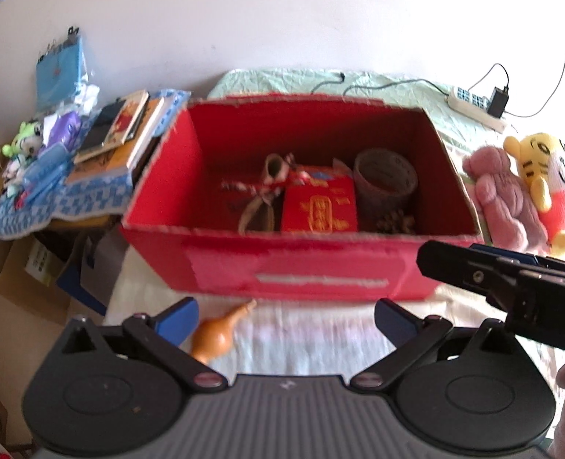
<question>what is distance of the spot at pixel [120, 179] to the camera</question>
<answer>434 mm</answer>
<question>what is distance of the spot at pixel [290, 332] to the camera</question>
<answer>273 mm</answer>
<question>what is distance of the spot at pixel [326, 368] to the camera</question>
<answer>249 mm</answer>
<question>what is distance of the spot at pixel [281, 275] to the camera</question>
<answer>233 mm</answer>
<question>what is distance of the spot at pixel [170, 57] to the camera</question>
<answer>602 mm</answer>
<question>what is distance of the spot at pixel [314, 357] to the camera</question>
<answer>257 mm</answer>
